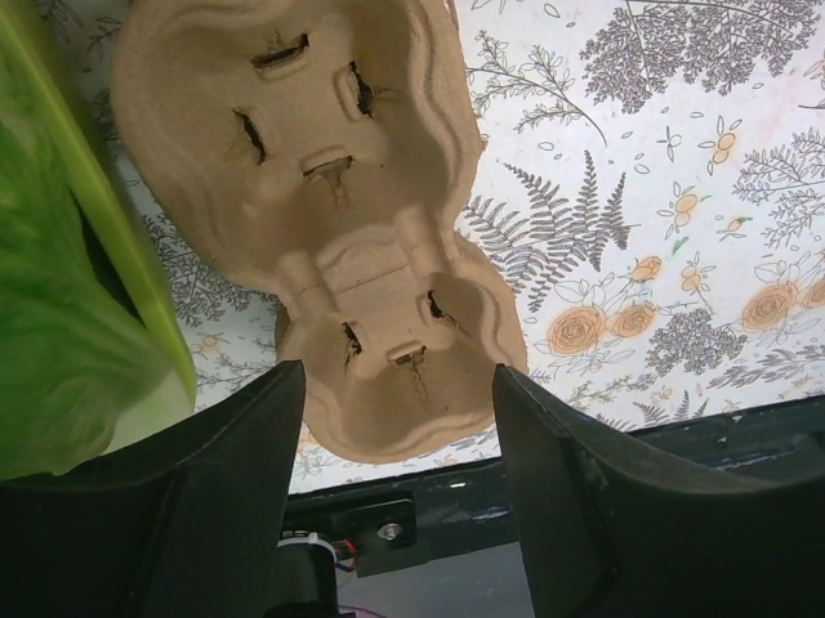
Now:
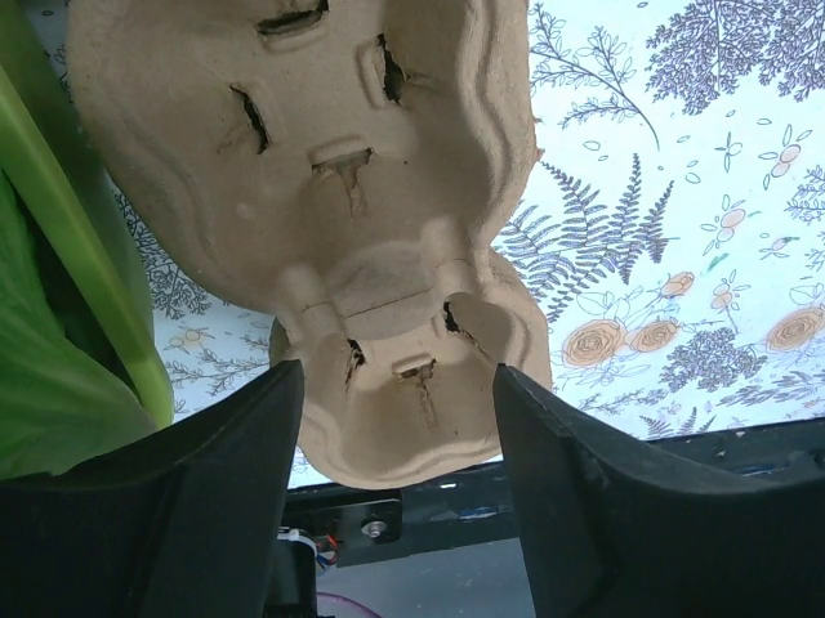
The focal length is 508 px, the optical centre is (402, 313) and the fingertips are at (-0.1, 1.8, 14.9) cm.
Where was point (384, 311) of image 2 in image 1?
[368, 287]
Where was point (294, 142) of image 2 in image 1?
[287, 153]
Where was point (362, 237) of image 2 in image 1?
[346, 224]
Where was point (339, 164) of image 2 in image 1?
[326, 170]
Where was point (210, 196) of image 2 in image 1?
[220, 194]
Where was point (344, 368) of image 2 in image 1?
[343, 353]
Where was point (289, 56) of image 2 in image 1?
[279, 83]
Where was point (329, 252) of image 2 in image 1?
[319, 240]
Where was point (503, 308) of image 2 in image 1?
[471, 282]
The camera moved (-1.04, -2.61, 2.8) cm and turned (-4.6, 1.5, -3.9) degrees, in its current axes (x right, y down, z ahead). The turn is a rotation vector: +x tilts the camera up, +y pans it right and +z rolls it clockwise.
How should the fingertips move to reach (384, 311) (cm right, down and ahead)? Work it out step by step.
Match in image 1: (368, 287)
Lens distortion: small
Without the rotation = (368, 287) rotated by (4.6, -1.5, 3.9) degrees = (358, 243)
Shift in y = 243 − 311 = -68 px
Pixels from centre = 243 − 313 = -70 px
Depth = (focal length × move down − pixels from centre × move ahead) / shift = (508 × (-2.61) − (-70) × 2.8) / (-68) = (-1325.88 − (-196)) / (-68) = -1129.88 / (-68) = 16.6 cm
Right of the camera = (x − centre x) × depth / focal length = (384 − 402) × 16.6 / 508 = -0.6 cm
Down from the camera = (y − centre y) × depth / focal length = (311 − 313) × 16.6 / 508 = -0.1 cm
From the fingertips = (right, down, depth) − fingertips = (-0.6, -0.1, 16.6) − (-0.1, 1.8, 14.9) = (-0.5, -1.9, 1.7) cm
Would the fingertips close on that exact spot? no
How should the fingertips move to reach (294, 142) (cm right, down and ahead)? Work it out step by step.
Match in image 1: (287, 153)
Lens distortion: small
Without the rotation = (287, 153) rotated by (4.6, -1.5, 3.9) degrees = (282, 97)
Shift in y = 97 − 142 = -45 px
Pixels from centre = 97 − 313 = -216 px
Depth = (focal length × move down − pixels from centre × move ahead) / shift = (508 × (-2.61) − (-216) × 2.8) / (-45) = (-1325.88 − (-604.8)) / (-45) = -721.08 / (-45) = 16.0 cm
Right of the camera = (x − centre x) × depth / focal length = (294 − 402) × 16.0 / 508 = -3.4 cm
Down from the camera = (y − centre y) × depth / focal length = (142 − 313) × 16.0 / 508 = -5.4 cm
From the fingertips = (right, down, depth) − fingertips = (-3.4, -5.4, 16.0) − (-0.1, 1.8, 14.9) = (-3.3, -7.2, 1.1) cm
Would the fingertips close on that exact spot? no
